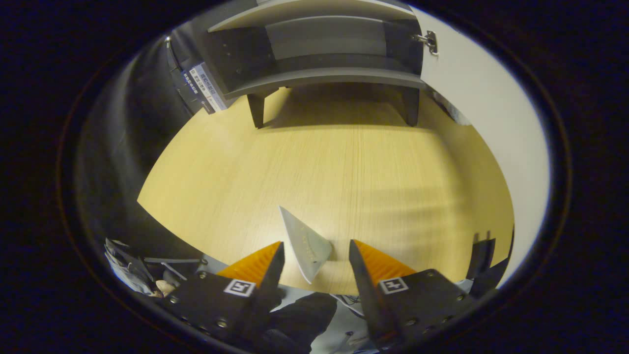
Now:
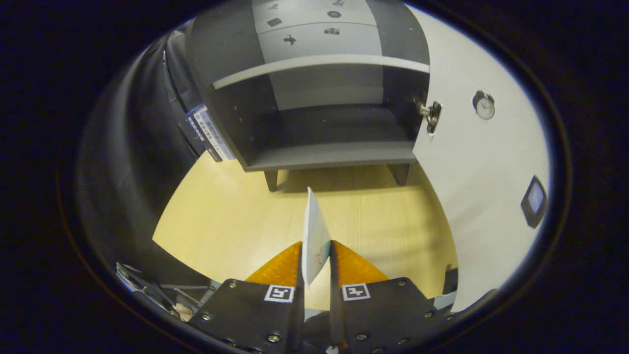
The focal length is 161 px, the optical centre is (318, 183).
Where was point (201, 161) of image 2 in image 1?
[195, 117]
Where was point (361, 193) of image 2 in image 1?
[363, 129]
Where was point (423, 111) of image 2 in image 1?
[421, 39]
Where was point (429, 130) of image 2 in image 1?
[432, 51]
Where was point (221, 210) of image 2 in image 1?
[202, 156]
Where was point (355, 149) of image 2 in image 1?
[352, 70]
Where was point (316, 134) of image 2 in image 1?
[310, 64]
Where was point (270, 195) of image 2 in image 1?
[255, 132]
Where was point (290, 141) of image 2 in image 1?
[280, 71]
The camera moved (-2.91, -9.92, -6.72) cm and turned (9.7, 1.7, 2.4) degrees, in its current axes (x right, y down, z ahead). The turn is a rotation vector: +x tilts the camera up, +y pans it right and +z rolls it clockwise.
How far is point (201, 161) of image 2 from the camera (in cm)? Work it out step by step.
Same point in image 1: (195, 117)
Lens distortion: too large to triangulate
Depth ~ 59.0 cm
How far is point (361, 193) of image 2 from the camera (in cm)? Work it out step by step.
Same point in image 1: (363, 129)
Lens distortion: too large to triangulate
Depth ~ 36.7 cm
